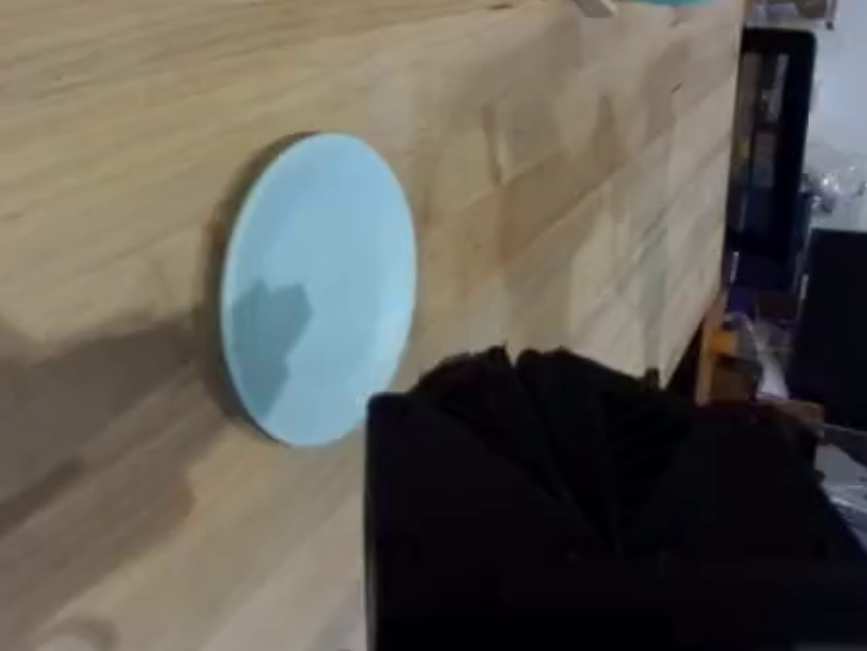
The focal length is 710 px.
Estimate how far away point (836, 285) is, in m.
2.098
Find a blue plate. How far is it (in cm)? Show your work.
Pixel: (320, 268)
Edge pixels: (318, 135), (318, 443)
Span in the image = 443 - 135 = 308 px
Physical span: about 11.3 cm
Distance from the camera = focal length * physical span / span in the image = 710 * 11.3 / 308 = 26.0 cm
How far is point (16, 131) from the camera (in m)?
0.168
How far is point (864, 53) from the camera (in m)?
2.099
